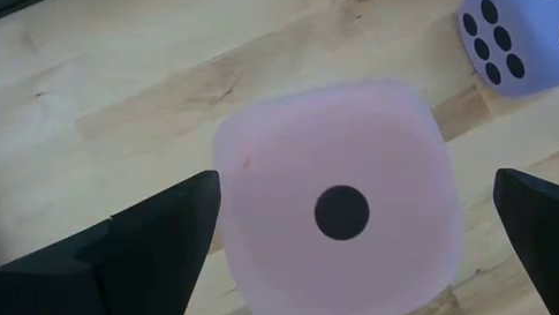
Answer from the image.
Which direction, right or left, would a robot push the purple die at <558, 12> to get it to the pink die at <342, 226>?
Left
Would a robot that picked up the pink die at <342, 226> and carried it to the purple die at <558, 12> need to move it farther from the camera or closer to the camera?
Farther
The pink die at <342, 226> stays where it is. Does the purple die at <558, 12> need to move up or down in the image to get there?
Down
